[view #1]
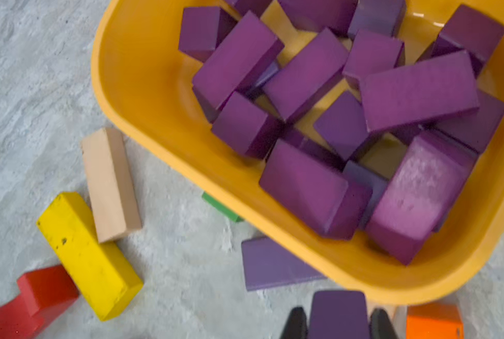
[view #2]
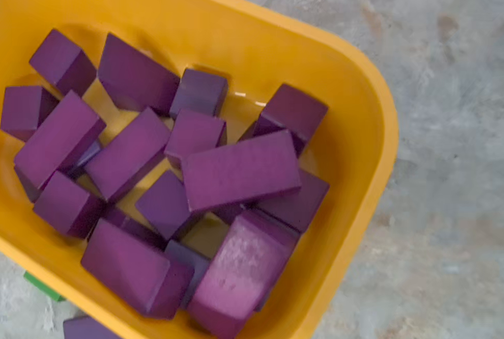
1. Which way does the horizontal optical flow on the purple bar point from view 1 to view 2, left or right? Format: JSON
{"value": "left"}
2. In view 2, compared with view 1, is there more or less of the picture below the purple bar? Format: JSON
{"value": "less"}
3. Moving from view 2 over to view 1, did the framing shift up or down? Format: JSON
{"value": "down"}
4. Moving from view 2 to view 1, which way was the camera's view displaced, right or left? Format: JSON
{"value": "left"}
